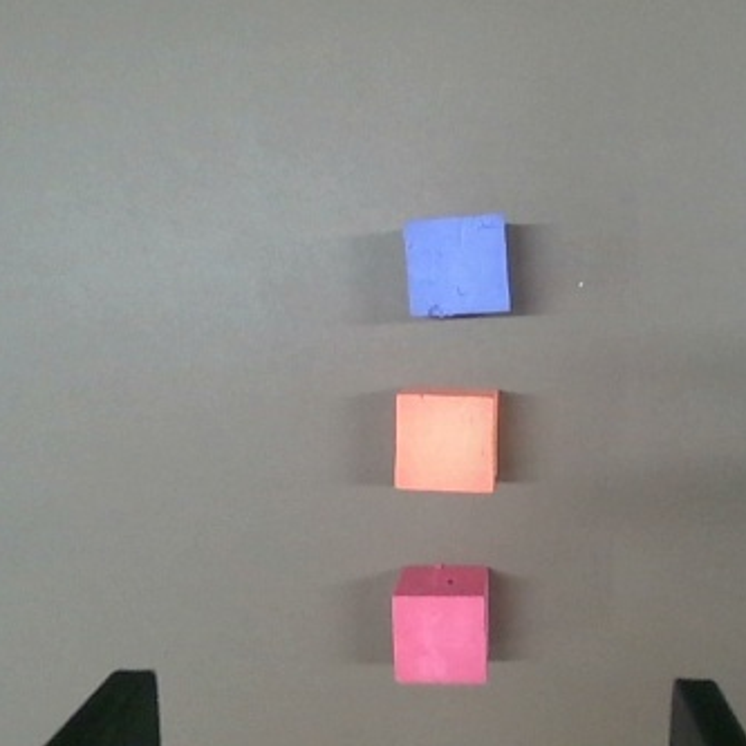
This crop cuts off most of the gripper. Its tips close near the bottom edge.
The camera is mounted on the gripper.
Measure how far the orange block seen at <446, 429> is from the gripper's fingertips.
[A] 0.564 meters [B] 0.256 meters [C] 0.173 meters [D] 0.380 meters
[D]
